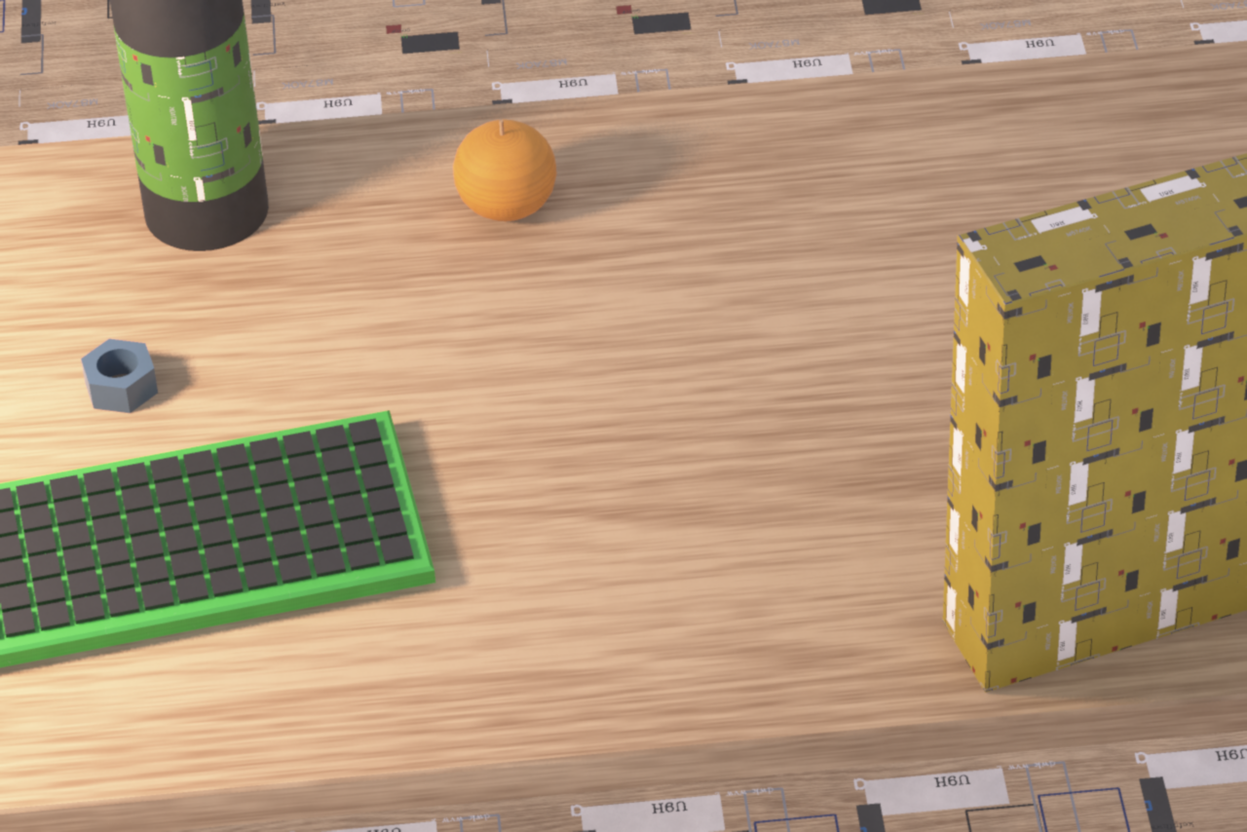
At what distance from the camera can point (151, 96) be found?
223.9cm

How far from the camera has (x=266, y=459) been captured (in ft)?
7.109

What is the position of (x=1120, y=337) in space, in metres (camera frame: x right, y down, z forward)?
(0.245, -0.039, 1.896)

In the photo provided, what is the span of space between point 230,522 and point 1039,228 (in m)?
0.513

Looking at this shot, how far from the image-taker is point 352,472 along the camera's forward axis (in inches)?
84.93

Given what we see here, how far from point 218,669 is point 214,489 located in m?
0.121

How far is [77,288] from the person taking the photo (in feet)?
7.542

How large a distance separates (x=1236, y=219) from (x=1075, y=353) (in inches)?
4.04

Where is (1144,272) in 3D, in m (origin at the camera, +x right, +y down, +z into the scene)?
(0.253, -0.070, 1.870)

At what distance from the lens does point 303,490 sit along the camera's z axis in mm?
2148

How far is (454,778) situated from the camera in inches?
79.78

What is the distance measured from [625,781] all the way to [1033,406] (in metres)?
0.314

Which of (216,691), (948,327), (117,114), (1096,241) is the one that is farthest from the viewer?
(117,114)

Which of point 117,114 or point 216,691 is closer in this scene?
point 216,691

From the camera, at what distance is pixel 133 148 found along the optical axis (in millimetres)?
2295

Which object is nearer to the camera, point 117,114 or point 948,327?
point 948,327

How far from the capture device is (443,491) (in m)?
2.168

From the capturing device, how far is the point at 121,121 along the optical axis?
11.284 feet

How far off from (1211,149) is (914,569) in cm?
40.0

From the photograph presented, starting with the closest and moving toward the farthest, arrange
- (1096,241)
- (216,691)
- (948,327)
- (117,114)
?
(1096,241) < (216,691) < (948,327) < (117,114)

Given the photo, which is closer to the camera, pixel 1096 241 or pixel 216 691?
pixel 1096 241

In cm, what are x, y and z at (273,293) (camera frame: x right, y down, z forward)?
(-20.9, -7.3, 229.0)

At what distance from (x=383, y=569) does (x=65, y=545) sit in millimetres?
178
